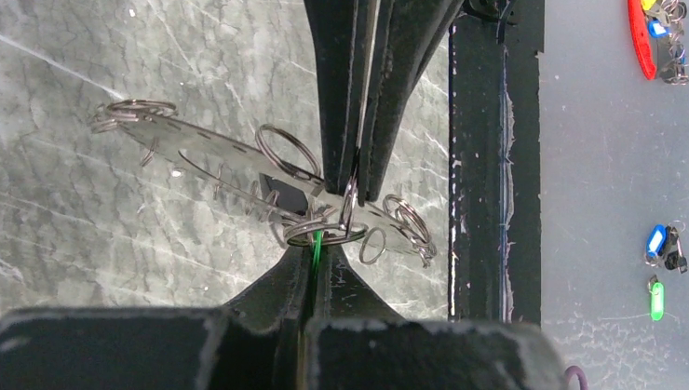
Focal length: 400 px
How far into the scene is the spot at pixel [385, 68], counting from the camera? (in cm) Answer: about 7.6 centimetres
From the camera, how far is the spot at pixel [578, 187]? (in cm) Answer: about 44.3 centimetres
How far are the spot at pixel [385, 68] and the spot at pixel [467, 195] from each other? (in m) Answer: about 0.307 metres
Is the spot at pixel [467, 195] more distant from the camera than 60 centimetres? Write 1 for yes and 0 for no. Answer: 0
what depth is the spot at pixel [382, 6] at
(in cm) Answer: about 7.0 centimetres
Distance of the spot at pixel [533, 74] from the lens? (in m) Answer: about 0.407 metres
